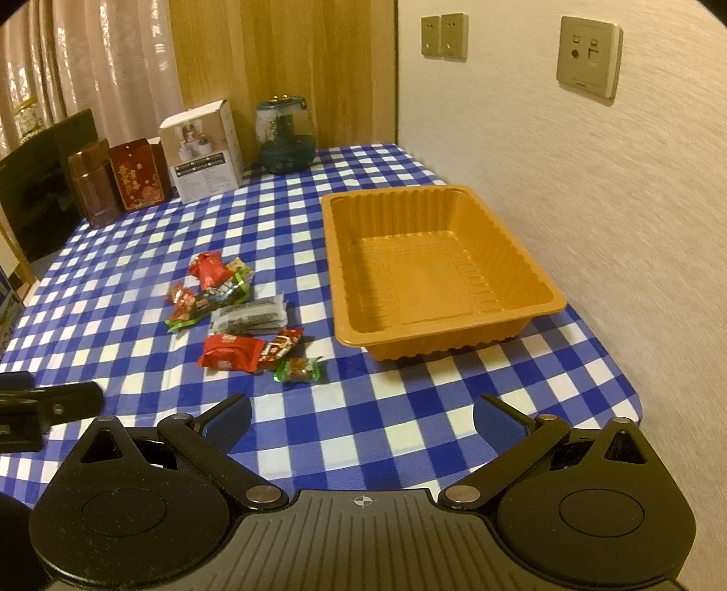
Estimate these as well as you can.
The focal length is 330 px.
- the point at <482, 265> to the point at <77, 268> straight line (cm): 71.8
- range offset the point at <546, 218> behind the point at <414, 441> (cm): 11.5
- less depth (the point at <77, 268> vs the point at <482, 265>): point at <482, 265>
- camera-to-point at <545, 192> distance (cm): 36.7
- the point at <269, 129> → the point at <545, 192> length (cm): 52.6
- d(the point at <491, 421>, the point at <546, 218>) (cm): 36.9
